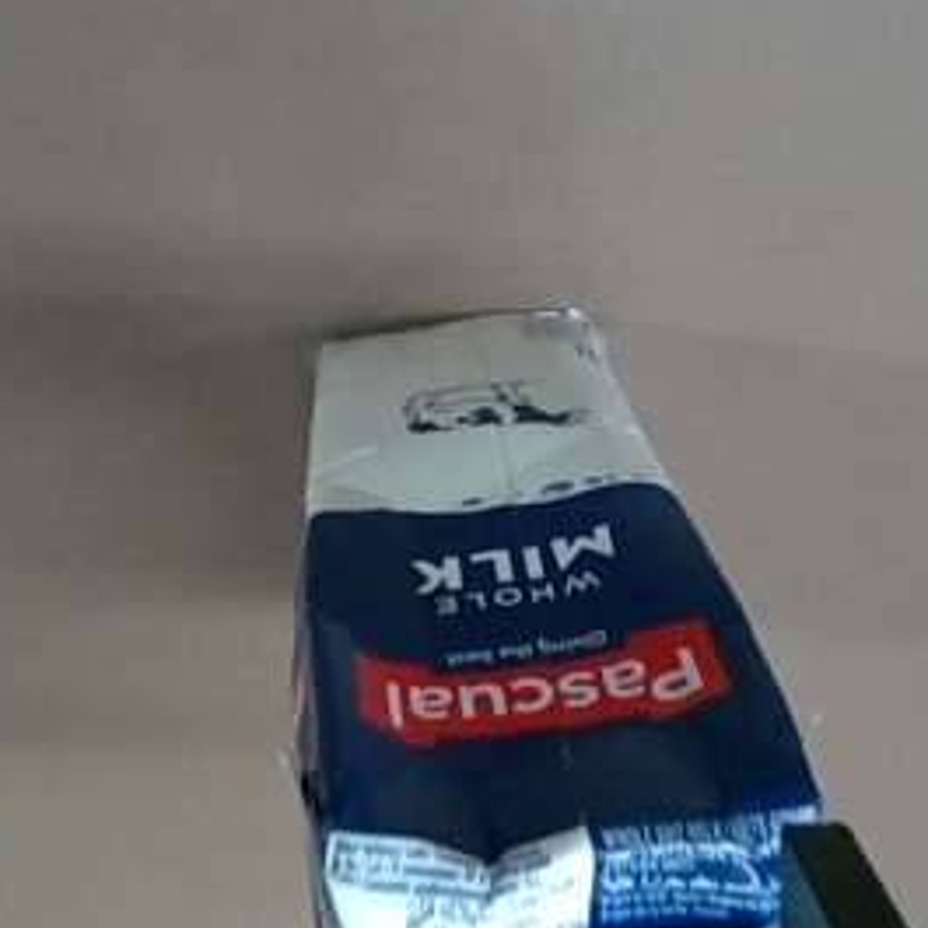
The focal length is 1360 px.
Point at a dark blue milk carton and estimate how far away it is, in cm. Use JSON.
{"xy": [551, 754], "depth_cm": 18.8}
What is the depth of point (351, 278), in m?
0.35
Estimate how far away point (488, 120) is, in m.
0.34
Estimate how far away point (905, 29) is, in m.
0.33
